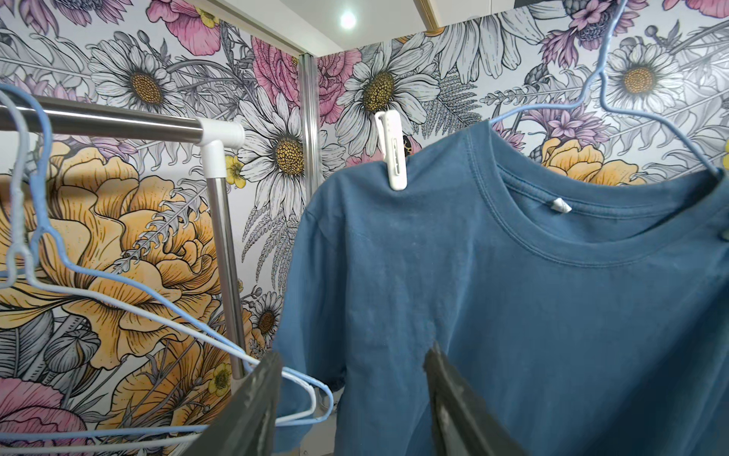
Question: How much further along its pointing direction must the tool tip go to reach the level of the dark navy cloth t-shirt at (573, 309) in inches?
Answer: 3.6

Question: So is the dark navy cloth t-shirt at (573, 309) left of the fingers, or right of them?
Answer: right

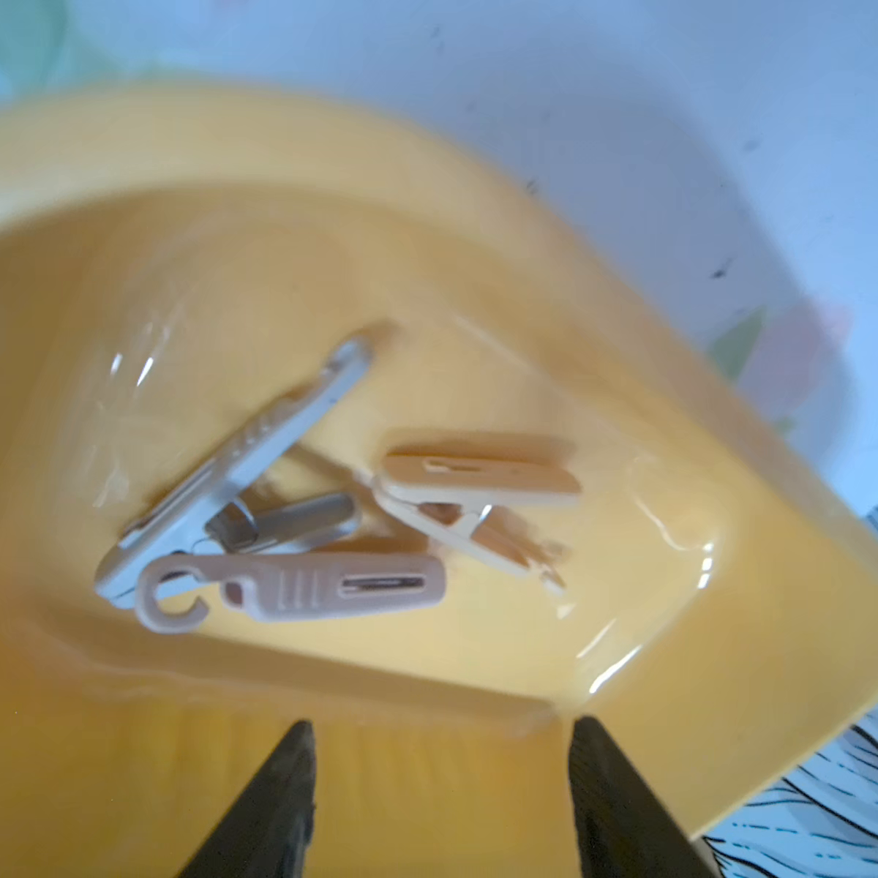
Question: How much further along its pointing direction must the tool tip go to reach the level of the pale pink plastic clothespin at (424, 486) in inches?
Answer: 1.7

